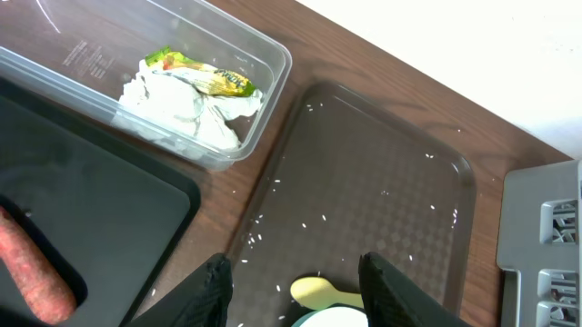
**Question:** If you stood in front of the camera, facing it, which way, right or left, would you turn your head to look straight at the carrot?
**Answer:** right

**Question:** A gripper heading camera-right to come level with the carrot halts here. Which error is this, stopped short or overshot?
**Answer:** overshot

